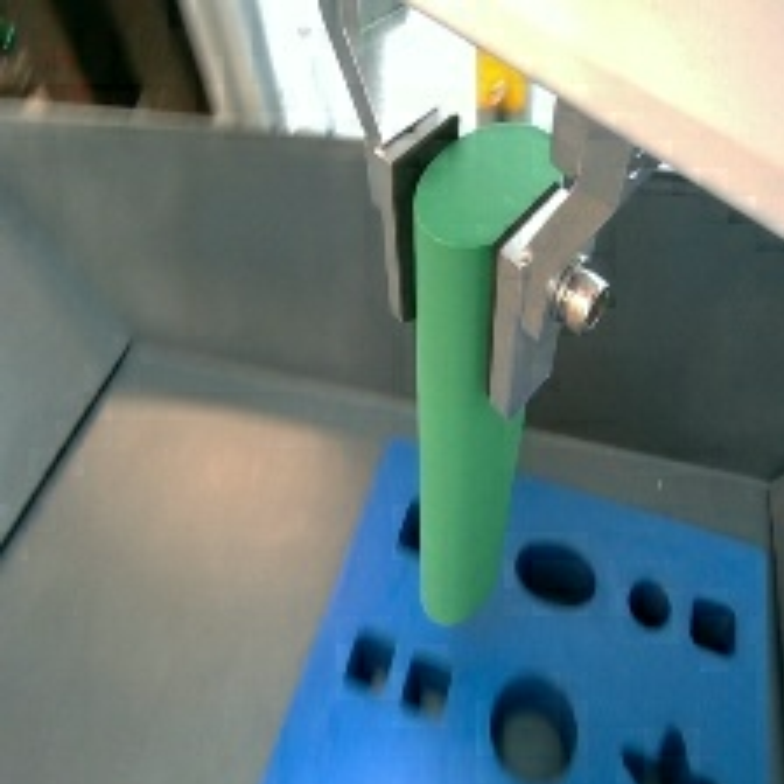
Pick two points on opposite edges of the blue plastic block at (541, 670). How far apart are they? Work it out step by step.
Real span: about 24.0 cm
Opposite edges: (306, 670), (771, 670)
Span in pixels = 771 - 306 = 465 px
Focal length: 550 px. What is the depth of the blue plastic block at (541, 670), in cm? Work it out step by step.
Distance from the camera = focal length * real span / span in pixels = 550 * 24.0 / 465 = 28.4 cm
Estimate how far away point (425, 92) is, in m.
0.127
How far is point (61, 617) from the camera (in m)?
0.374
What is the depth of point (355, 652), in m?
0.300
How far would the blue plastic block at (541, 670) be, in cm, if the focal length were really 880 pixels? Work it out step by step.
Distance from the camera = focal length * real span / span in pixels = 880 * 24.0 / 465 = 45.4 cm
